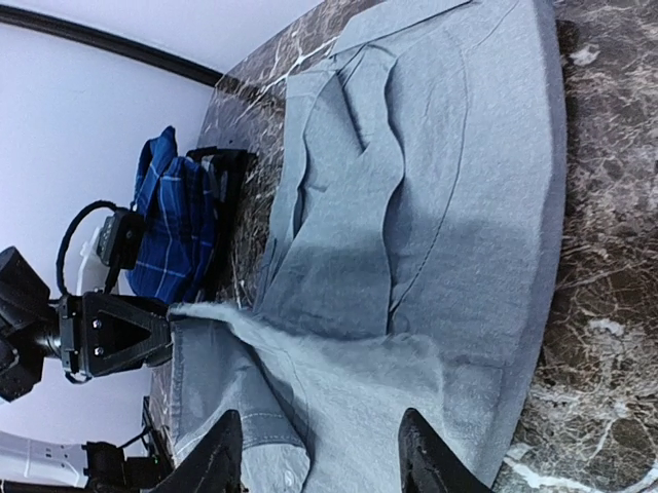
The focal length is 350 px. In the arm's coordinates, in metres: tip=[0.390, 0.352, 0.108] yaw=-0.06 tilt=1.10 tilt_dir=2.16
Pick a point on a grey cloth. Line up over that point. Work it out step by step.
Grey cloth: pixel (409, 264)
Going straight down, the gripper lands at: (453, 399)
Offset right in the picture ≈ -0.019 m
Offset up in the picture ≈ 0.068 m
Picture right, in the arm's axes = (cos(yaw), sin(yaw)) = (cos(-0.06), sin(-0.06)) = (0.998, -0.060)
Picture up, in the arm's axes = (-sin(yaw), cos(yaw)) = (0.060, 0.998)
Move = offset right · picture right + offset up · picture up = -0.019 · (0.998, -0.060) + 0.068 · (0.060, 0.998) = (-0.015, 0.069) m
New position = tip + move = (0.390, 0.352) + (-0.015, 0.069) = (0.375, 0.421) m
Length of the move = √((-0.015)² + 0.069²) = 0.071 m
Lined up before moving (within 0.02 m)? 0.071 ≥ 0.02, so no
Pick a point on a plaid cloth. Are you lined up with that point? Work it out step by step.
Plaid cloth: pixel (172, 187)
Going straight down, the gripper lands at: (453, 399)
Offset right in the picture ≈ -0.276 m
Offset up in the picture ≈ 0.206 m
Picture right, in the arm's axes = (cos(yaw), sin(yaw)) = (cos(-0.06), sin(-0.06)) = (0.998, -0.060)
Picture up, in the arm's axes = (-sin(yaw), cos(yaw)) = (0.060, 0.998)
Move = offset right · picture right + offset up · picture up = -0.276 · (0.998, -0.060) + 0.206 · (0.060, 0.998) = (-0.263, 0.222) m
New position = tip + move = (0.390, 0.352) + (-0.263, 0.222) = (0.127, 0.574) m
Length of the move = √((-0.263)² + 0.222²) = 0.344 m
Lined up (within 0.02 m)? 0.344 ≥ 0.02, so no
